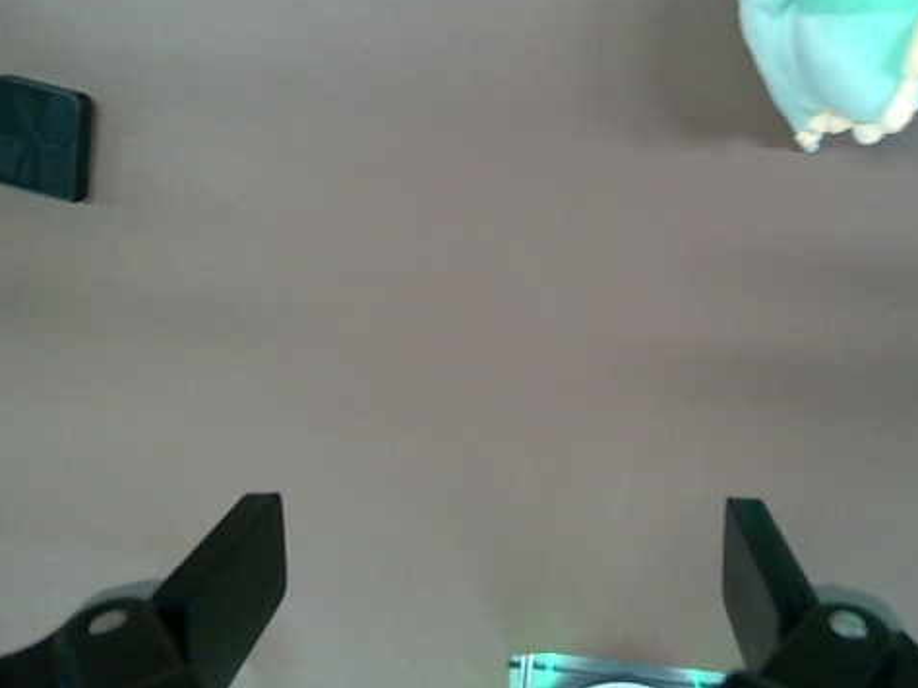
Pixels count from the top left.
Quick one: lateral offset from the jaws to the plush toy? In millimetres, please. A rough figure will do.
right by 161
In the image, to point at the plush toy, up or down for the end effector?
up
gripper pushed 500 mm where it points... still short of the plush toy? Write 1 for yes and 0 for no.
0
